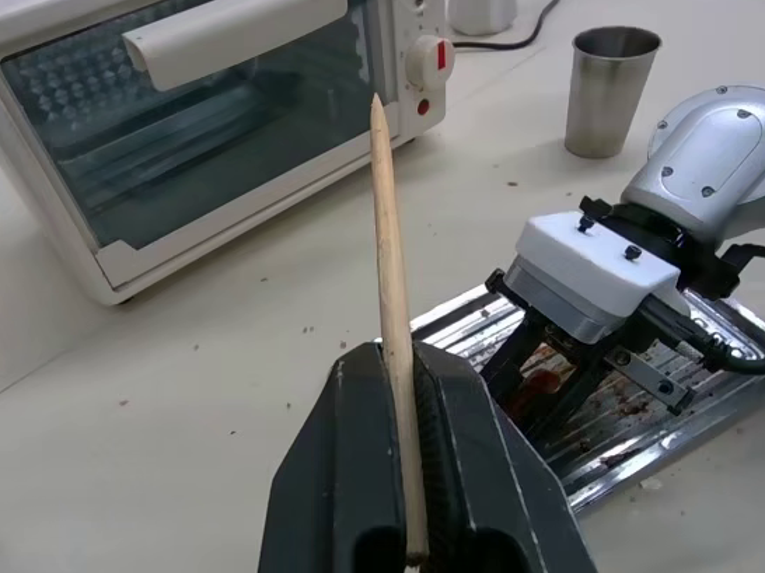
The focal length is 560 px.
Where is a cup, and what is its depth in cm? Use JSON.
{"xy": [612, 56], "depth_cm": 43.5}
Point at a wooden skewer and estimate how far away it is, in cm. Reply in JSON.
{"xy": [391, 269], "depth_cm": 10.7}
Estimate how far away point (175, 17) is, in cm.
28.5
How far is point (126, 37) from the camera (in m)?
0.279
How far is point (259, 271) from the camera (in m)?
0.415
